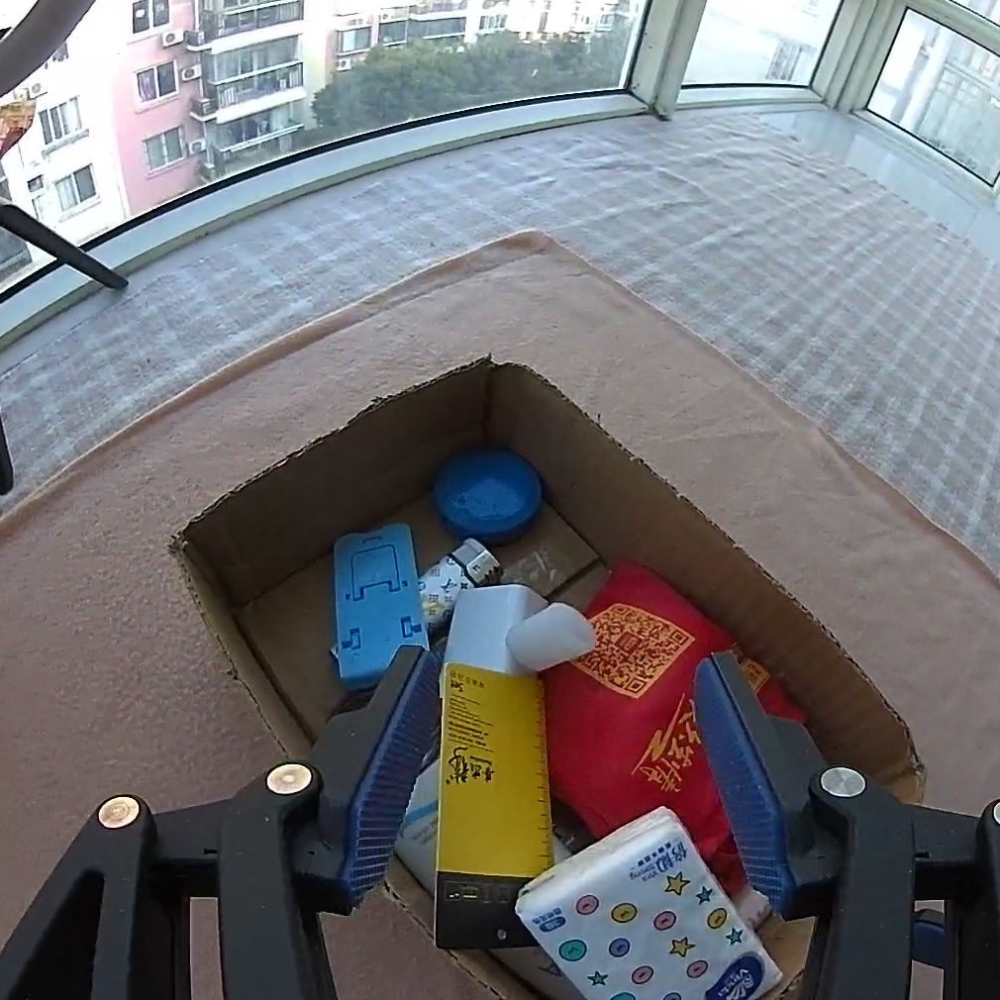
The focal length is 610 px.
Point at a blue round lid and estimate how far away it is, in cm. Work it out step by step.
Pixel: (489, 492)
Opposite edges: (434, 496), (541, 496)
Size in the image = 541 - 434 = 107 px
Real size ≈ 4.9 cm
Depth = focal length * real size / size in the image = 610 * 4.9 / 107 = 27.9 cm
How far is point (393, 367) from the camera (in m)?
0.345
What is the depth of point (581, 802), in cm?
18.8
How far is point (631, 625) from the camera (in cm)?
22.2
